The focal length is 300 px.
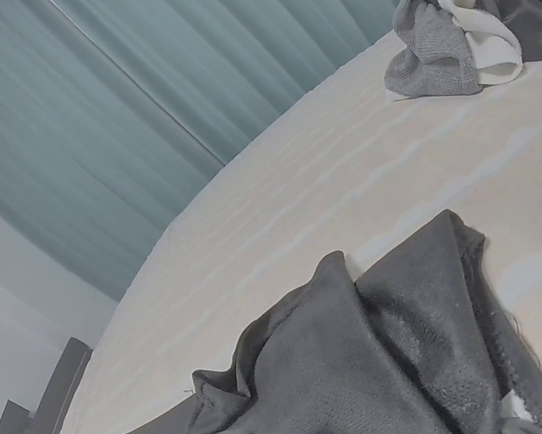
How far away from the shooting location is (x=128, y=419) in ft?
1.037

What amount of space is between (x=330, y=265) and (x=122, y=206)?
2.163 meters

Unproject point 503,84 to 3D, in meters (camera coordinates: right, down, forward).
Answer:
(0.180, -0.122, 0.192)

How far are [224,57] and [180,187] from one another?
793 mm

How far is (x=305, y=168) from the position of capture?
39.9 cm

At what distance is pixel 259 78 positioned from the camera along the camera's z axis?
1529mm

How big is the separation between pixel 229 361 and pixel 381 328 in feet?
0.427

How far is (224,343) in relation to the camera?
234mm

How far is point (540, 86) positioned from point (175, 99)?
5.736ft

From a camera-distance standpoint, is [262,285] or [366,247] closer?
[366,247]

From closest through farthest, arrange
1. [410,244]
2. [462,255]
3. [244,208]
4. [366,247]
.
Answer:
[462,255]
[410,244]
[366,247]
[244,208]

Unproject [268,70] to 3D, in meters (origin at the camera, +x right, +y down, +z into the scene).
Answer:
(-0.042, -0.739, 1.505)

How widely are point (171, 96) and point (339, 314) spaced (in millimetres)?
1767

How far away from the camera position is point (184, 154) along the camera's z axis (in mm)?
1800

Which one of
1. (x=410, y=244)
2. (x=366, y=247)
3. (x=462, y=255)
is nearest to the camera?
(x=462, y=255)

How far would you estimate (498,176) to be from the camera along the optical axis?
5.12 inches

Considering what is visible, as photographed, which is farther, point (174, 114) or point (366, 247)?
point (174, 114)

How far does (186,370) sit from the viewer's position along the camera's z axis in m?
0.260

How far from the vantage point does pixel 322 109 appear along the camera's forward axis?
65.6 centimetres

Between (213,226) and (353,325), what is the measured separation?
19.77 inches

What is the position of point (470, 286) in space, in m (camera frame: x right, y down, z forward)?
(0.076, 0.025, 0.095)

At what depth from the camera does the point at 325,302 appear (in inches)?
6.40
